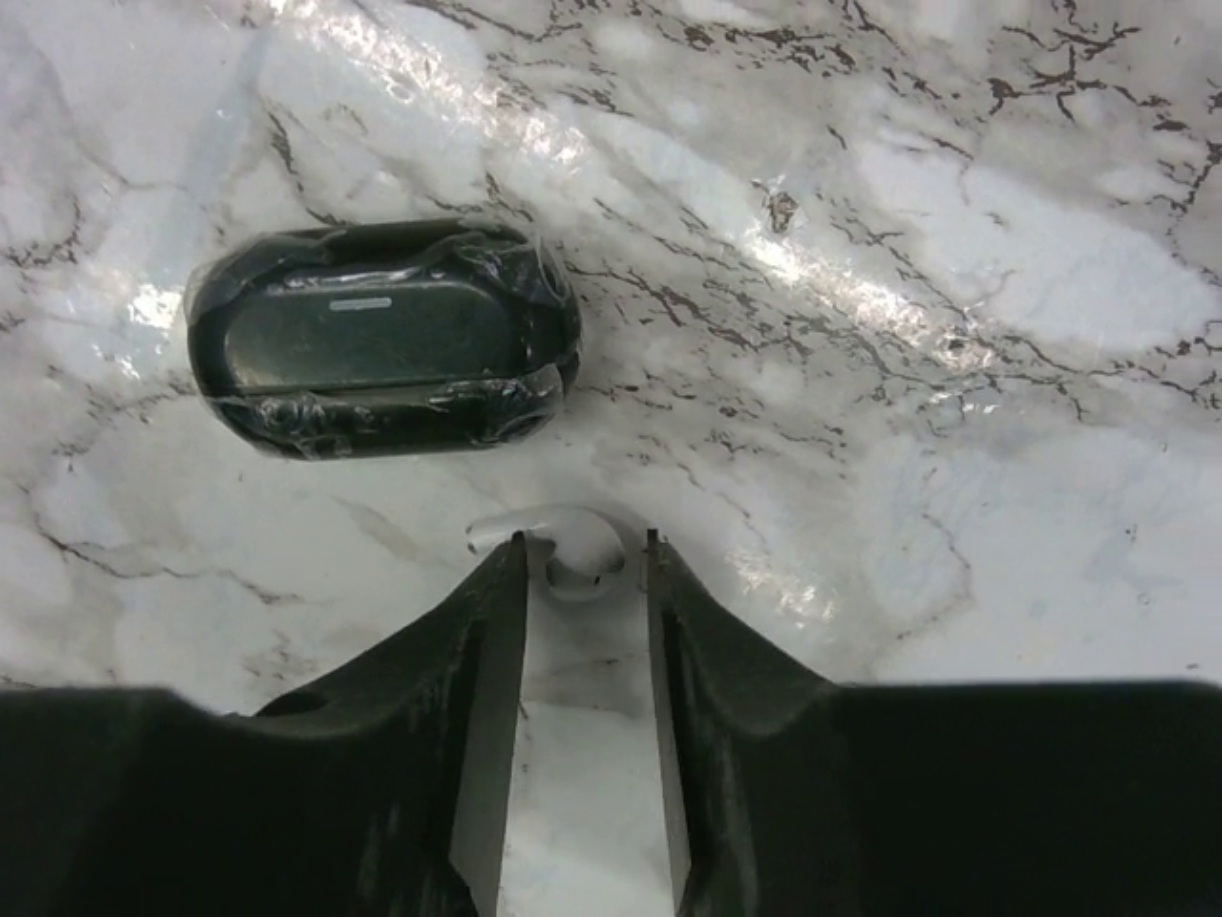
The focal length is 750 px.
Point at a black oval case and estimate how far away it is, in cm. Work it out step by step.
Position in the image: (384, 342)
Edges: (189, 354), (581, 324)
Span in the image = sqrt((581 - 189)**2 + (354 - 324)**2) = 393 px
Physical span ~ 6.5 cm
Depth = focal length * physical span / span in the image = 750 * 6.5 / 393 = 12.4 cm
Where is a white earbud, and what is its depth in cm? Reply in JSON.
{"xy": [577, 554], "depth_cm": 15.5}
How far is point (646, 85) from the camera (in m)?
0.132
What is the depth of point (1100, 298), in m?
0.141
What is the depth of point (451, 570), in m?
0.157
